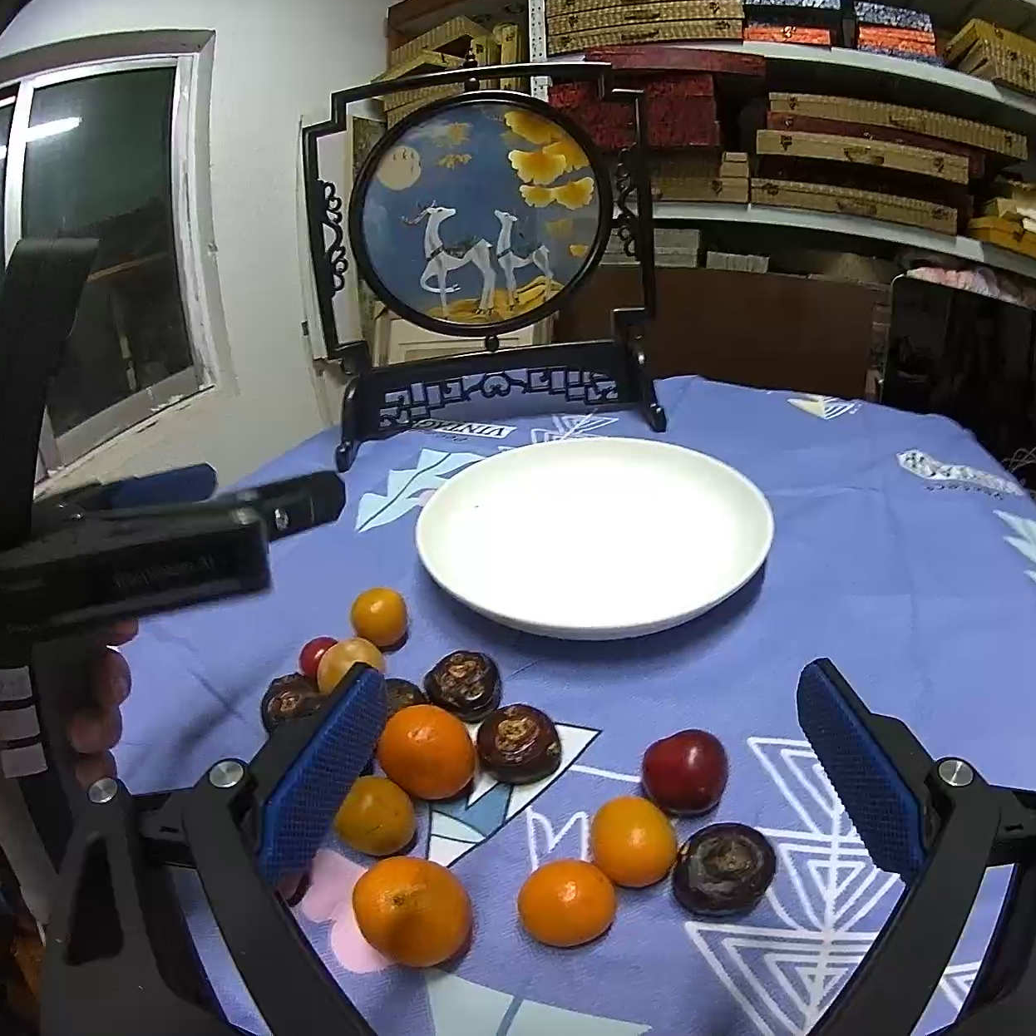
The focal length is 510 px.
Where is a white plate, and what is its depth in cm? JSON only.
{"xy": [570, 538], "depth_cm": 38.9}
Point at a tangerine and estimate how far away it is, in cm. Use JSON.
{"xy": [413, 910], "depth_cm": 13.3}
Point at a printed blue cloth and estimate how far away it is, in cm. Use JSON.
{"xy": [916, 569], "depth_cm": 33.4}
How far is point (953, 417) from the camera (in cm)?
97.5
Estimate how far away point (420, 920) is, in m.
0.131
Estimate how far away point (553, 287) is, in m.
0.556
